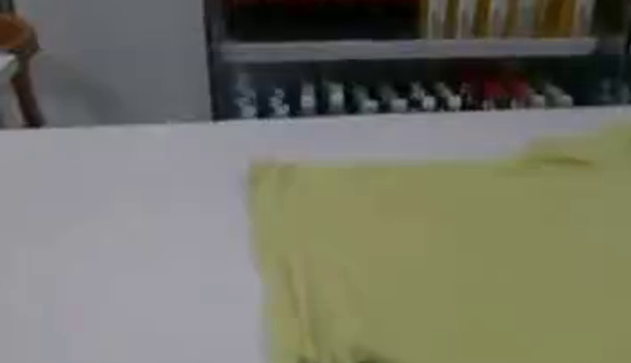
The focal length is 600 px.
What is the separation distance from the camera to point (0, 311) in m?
0.364

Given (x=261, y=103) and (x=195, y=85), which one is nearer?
(x=261, y=103)

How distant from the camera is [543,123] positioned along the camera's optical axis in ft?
2.270

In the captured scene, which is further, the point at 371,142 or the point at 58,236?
the point at 371,142

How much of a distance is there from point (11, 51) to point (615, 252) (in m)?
1.314

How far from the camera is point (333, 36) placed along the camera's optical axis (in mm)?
1379

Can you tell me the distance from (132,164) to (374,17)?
971 millimetres

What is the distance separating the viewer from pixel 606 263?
0.417 metres

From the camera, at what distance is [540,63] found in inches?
65.21

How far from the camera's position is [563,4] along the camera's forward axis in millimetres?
1440

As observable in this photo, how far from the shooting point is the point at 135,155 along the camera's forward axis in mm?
601

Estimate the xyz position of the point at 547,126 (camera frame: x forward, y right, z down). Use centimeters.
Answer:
(67.9, 26.3, -6.1)

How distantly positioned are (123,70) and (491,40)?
114.4cm

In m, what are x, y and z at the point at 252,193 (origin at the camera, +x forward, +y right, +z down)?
(0.516, -0.054, 0.011)

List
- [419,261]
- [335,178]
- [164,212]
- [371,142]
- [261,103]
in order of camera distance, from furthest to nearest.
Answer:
1. [261,103]
2. [371,142]
3. [335,178]
4. [164,212]
5. [419,261]

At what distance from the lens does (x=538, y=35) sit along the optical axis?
4.782 feet

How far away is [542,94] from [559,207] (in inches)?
46.73

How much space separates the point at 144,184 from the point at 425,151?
0.277 metres

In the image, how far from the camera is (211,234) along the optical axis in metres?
0.456

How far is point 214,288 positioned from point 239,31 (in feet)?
3.614

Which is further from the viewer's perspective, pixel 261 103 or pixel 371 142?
pixel 261 103

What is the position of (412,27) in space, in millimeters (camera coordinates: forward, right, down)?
(1439, 229, -359)

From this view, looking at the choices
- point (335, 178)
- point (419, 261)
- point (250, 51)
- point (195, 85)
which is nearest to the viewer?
point (419, 261)
